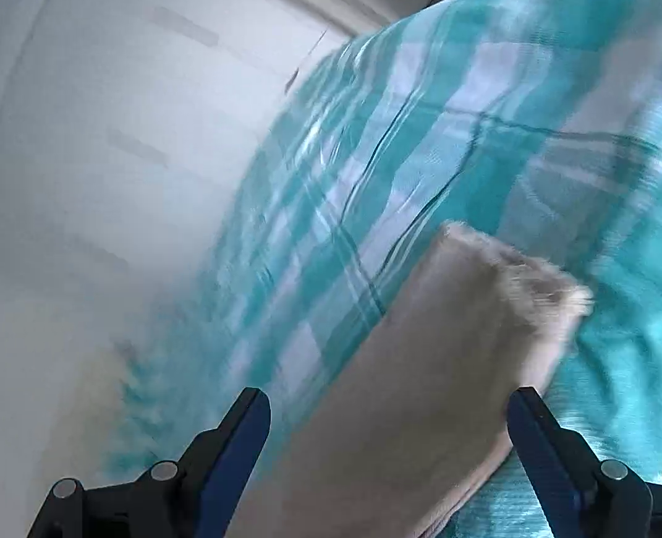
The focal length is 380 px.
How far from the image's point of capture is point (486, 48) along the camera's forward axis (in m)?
0.277

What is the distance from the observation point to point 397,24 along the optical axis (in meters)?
0.470

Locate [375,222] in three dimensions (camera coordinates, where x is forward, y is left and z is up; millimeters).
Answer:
(361, -42, 44)

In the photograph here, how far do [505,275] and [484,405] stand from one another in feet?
0.177

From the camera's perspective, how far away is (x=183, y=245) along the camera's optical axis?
93.55 inches

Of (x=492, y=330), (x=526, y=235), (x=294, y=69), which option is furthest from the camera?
(x=294, y=69)

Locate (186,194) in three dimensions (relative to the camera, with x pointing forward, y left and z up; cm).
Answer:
(224.3, 91.0, 46.8)

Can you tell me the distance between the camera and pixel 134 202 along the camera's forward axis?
2.183 metres

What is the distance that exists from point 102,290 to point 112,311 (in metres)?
0.170

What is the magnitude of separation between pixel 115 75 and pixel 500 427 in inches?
99.13

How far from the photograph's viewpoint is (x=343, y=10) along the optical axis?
2114 mm

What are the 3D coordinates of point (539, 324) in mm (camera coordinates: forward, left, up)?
(121, -75, -20)

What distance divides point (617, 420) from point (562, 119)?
0.169m

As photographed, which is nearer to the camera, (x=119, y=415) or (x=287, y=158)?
(x=287, y=158)

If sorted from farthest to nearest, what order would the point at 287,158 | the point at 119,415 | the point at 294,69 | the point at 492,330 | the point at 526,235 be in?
the point at 294,69 > the point at 119,415 > the point at 287,158 > the point at 526,235 > the point at 492,330

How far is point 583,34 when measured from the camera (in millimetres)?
174

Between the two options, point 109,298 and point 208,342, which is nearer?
point 208,342

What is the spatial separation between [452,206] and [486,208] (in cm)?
3.8

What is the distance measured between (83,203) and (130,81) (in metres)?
0.815

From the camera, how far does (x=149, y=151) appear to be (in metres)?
2.073

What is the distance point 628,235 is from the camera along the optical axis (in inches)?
4.52

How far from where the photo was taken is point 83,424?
140.8 centimetres

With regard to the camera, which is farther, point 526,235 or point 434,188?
point 434,188
